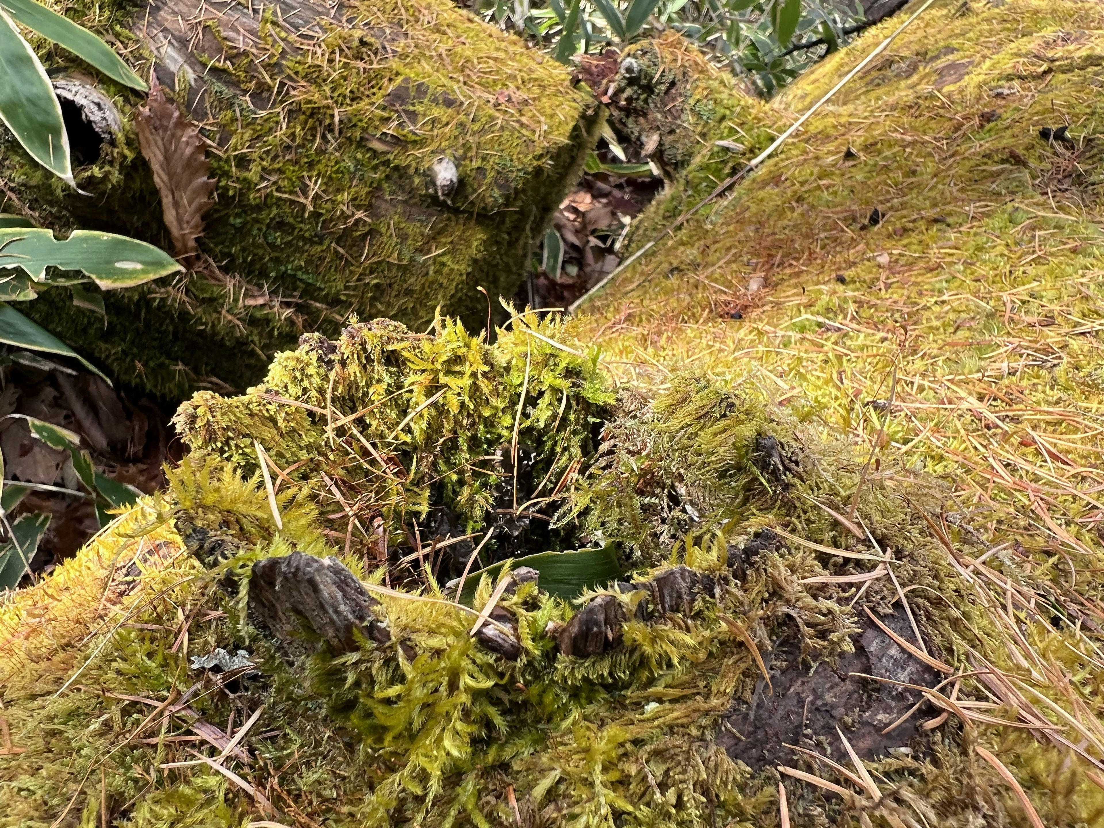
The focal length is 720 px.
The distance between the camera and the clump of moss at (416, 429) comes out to 0.233 meters.
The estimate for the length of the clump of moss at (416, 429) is 0.139 meters.
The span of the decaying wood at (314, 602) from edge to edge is 0.022 meters.
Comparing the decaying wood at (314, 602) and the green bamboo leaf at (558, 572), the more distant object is the green bamboo leaf.
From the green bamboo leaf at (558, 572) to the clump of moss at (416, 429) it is 0.069 meters.
